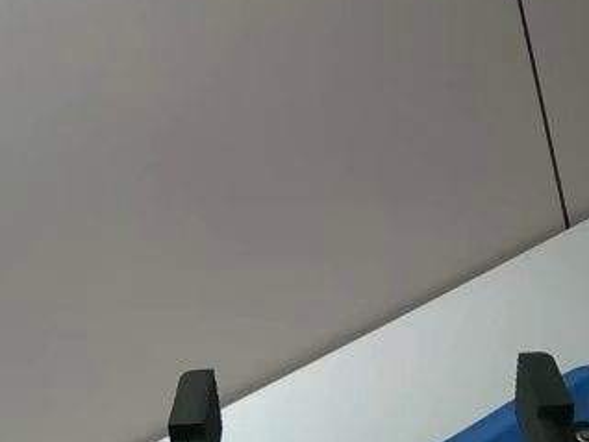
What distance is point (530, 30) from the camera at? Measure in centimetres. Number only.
61.6
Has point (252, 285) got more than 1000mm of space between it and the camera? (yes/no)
No.
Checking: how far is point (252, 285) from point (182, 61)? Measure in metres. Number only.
0.185
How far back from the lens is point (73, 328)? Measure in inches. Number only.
21.6
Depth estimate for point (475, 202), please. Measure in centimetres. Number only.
64.3
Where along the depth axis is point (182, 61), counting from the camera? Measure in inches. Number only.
20.5
